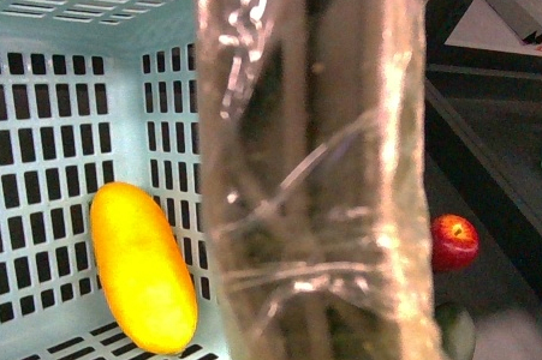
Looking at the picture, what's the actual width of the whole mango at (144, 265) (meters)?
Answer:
0.055 m
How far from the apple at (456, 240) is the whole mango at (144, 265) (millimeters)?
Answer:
501 mm
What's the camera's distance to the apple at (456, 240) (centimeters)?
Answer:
67.3 cm
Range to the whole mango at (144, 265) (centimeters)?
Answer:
31.0 cm
